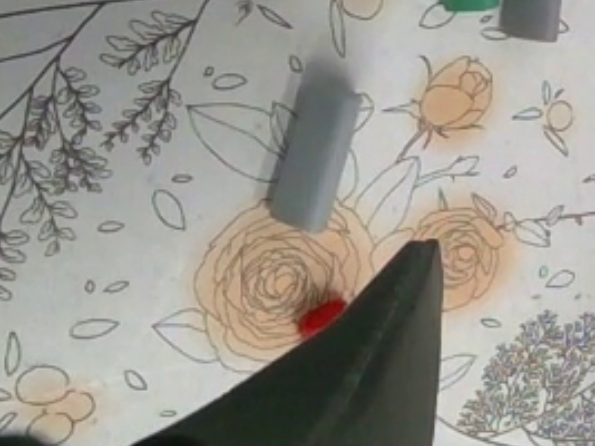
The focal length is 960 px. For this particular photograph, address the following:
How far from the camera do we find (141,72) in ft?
0.65

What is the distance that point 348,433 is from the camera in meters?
0.08

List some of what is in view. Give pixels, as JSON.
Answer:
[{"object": "red cap", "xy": [315, 317]}]

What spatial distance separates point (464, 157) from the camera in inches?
8.85

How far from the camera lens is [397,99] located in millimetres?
215

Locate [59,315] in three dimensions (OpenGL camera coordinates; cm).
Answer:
(-4.5, -1.8, -20.7)

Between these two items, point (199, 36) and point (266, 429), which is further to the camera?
point (199, 36)

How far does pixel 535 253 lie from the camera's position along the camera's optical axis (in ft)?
0.79

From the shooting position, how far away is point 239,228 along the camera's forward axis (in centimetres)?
21.3

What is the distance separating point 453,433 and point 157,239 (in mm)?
93

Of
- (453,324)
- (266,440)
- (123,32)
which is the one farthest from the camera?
(453,324)

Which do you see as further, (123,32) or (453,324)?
(453,324)

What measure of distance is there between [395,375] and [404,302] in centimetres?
1.4

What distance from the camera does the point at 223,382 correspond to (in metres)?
0.22

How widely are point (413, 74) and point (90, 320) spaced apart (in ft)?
0.27

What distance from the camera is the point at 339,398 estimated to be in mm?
90

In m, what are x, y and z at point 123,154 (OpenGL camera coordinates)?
(-0.033, 0.014, -0.201)
